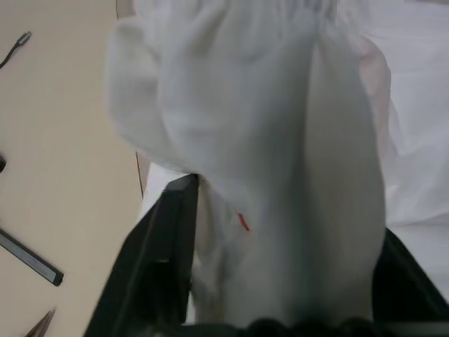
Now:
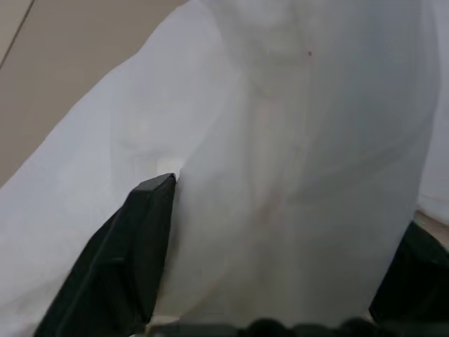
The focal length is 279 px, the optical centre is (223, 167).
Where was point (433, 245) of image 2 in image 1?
on the gripper
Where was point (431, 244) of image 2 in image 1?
on the gripper
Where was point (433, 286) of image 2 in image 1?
on the gripper
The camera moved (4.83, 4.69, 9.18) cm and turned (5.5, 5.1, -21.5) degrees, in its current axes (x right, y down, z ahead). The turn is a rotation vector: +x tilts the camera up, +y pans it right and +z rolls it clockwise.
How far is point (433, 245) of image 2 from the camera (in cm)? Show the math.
Match in image 1: it moves with the camera, so can't triangulate
Estimated depth ~ 6.4 cm
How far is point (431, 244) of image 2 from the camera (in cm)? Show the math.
Match in image 1: it moves with the camera, so can't triangulate
Estimated depth ~ 6.4 cm
